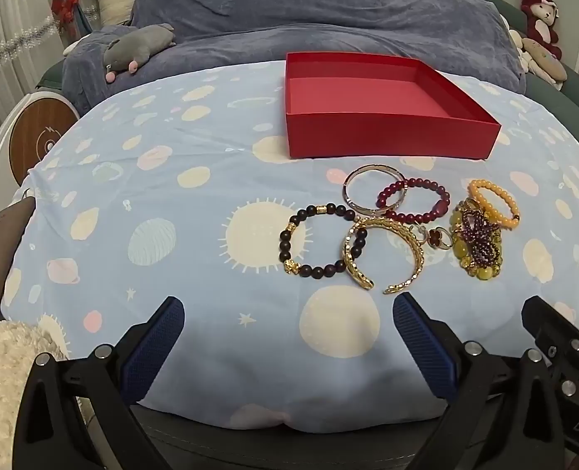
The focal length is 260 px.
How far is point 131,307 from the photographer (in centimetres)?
15.6

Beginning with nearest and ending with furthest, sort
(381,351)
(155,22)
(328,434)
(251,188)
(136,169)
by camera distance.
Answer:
(328,434) < (381,351) < (251,188) < (136,169) < (155,22)

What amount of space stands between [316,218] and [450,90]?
29.6cm

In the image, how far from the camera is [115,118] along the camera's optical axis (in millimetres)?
370

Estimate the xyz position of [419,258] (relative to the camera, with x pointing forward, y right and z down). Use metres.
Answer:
(0.165, 0.092, 0.018)

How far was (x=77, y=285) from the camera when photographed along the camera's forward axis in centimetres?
16.5

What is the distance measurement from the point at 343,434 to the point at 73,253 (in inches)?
10.67

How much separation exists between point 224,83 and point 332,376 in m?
0.468

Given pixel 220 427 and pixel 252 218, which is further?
pixel 252 218

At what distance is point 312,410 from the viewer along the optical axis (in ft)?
0.383

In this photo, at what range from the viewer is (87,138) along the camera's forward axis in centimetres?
34.3

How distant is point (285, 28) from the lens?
35.08 inches

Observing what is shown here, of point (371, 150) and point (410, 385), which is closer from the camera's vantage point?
point (410, 385)

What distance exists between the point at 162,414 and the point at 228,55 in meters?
1.035

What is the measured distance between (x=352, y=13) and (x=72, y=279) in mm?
1415

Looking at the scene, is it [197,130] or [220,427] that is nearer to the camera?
[220,427]

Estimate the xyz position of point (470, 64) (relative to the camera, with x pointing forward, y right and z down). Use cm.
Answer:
(70.4, 78.8, -71.7)

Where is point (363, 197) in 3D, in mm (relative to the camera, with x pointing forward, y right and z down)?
(207, 62, -32)

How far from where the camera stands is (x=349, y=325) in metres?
0.146

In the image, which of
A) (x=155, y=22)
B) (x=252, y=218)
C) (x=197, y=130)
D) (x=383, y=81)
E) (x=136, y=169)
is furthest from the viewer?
(x=155, y=22)

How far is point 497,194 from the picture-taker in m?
0.200

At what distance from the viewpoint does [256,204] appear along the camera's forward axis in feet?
0.686

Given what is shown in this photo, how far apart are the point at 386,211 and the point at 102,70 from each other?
4.244 ft
